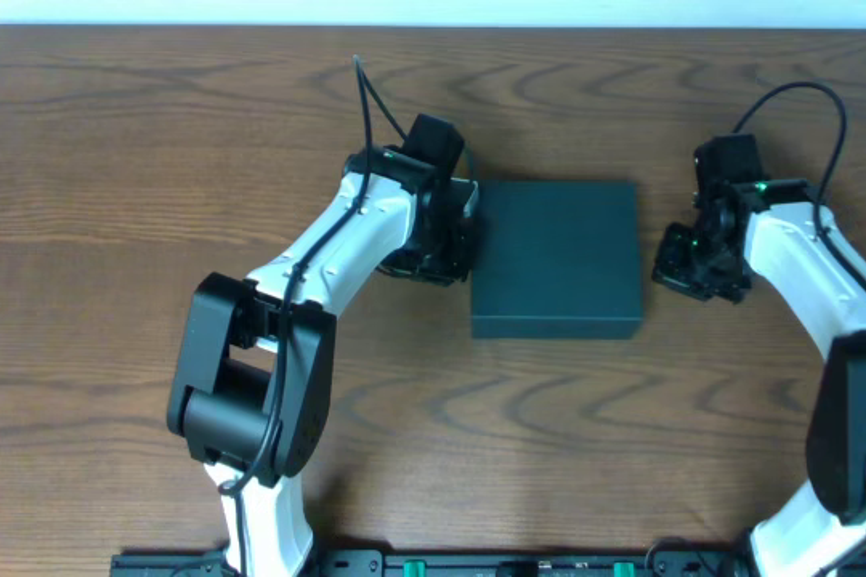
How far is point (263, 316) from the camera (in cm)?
50.2
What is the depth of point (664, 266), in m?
0.807
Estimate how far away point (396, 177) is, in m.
0.629
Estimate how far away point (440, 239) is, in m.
0.766
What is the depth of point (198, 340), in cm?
48.1
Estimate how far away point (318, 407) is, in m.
0.514
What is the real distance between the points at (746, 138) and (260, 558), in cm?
59.2
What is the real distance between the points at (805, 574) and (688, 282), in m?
0.313
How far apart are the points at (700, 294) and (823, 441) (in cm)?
34.4
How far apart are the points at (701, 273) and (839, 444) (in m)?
0.326
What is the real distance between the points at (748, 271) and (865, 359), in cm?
37.2
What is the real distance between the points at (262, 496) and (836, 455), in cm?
40.3
